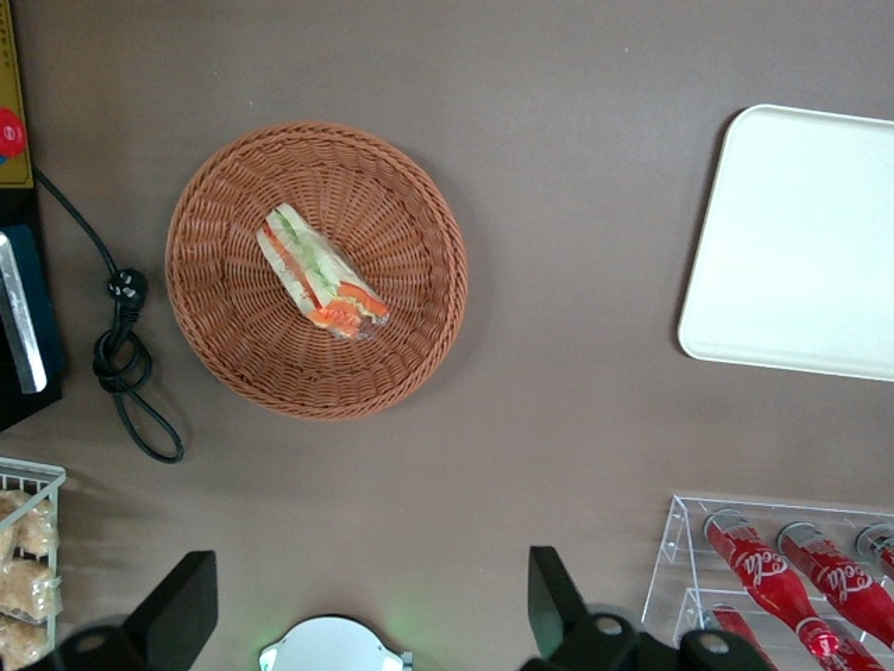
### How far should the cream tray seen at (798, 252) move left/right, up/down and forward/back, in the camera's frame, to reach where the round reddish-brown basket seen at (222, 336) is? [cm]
60.8 to the left, 9.0 down, 1.4 back

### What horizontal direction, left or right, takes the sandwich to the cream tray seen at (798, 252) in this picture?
right

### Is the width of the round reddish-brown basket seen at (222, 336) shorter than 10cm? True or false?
false

